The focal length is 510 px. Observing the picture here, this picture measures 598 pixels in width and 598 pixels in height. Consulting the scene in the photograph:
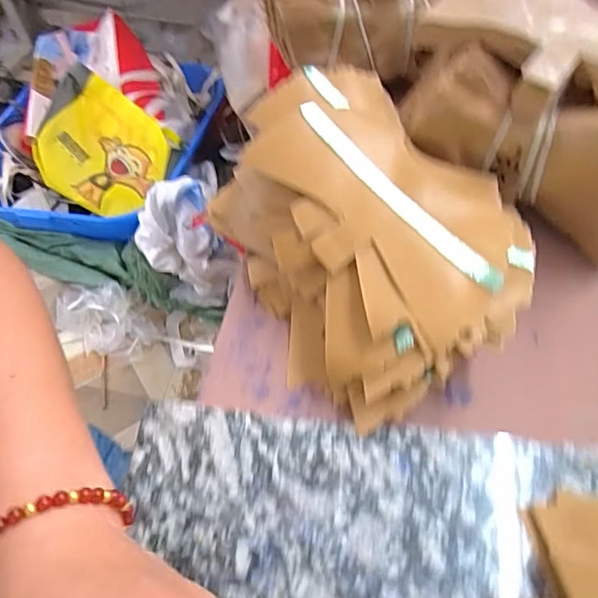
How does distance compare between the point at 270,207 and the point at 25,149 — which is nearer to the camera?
the point at 270,207

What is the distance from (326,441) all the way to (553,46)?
269 mm

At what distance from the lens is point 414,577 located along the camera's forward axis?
0.801 feet

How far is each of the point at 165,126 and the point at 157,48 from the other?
579mm

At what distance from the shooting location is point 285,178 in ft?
1.004

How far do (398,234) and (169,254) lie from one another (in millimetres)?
766

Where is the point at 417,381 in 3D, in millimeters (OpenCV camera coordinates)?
(63, 44, 271)

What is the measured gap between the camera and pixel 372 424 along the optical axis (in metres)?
0.282

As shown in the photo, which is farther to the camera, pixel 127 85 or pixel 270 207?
pixel 127 85

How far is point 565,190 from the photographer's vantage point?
1.088 feet

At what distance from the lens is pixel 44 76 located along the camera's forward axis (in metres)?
1.276

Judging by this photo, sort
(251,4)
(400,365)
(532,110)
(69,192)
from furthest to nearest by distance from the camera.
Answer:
(69,192)
(251,4)
(532,110)
(400,365)

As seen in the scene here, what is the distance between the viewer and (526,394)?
0.312 meters

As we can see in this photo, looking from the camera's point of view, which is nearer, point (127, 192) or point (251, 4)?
point (251, 4)

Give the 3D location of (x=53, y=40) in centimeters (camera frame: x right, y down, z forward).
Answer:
(-62.6, -65.8, 130.1)

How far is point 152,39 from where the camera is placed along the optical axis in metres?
1.598

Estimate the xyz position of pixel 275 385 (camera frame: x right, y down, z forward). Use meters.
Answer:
(-0.014, 0.053, 0.315)

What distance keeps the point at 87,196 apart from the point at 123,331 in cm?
32.8

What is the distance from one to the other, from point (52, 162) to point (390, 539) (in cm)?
118.2

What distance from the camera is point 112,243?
3.886 feet

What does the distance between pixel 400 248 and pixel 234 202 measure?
0.141m

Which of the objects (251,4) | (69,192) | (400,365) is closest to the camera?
(400,365)

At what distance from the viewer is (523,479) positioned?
27.0 centimetres
